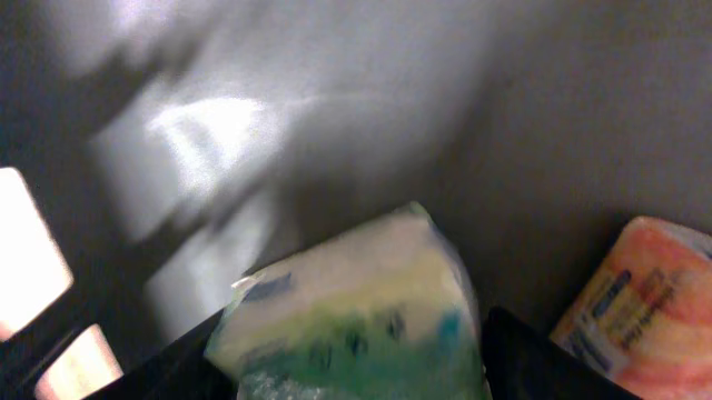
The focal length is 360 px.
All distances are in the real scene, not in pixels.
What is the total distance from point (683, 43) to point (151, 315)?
133 mm

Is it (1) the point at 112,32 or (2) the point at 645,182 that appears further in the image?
(2) the point at 645,182

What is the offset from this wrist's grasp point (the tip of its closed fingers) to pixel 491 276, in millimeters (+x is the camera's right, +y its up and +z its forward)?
(36, 14, 0)

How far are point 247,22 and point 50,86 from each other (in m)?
0.039

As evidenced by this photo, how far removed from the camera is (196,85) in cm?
6.8

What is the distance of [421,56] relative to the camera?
0.069 metres

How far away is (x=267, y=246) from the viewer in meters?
0.086

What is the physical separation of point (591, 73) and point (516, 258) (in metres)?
0.046

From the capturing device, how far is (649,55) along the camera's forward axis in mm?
71

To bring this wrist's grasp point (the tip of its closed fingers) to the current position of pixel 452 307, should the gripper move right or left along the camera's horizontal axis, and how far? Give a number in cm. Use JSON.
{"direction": "right", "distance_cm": 1.8}

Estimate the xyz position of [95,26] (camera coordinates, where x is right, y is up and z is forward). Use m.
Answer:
(-0.046, 0.031, 0.063)

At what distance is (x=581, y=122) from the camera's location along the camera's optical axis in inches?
3.05

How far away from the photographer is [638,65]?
0.237ft

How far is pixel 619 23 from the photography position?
6.8cm

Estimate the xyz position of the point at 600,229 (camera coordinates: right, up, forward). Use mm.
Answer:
(61, -7, 91)

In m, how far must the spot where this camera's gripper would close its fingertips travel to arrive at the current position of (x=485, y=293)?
0.037

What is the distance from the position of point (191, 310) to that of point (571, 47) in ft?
0.343

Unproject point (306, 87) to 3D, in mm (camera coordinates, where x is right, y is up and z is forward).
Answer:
(-10, 22, 70)

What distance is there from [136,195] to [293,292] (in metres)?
0.040

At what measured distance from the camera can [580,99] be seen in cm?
7.5

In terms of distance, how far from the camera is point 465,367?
67mm

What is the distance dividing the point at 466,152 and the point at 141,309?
88 mm
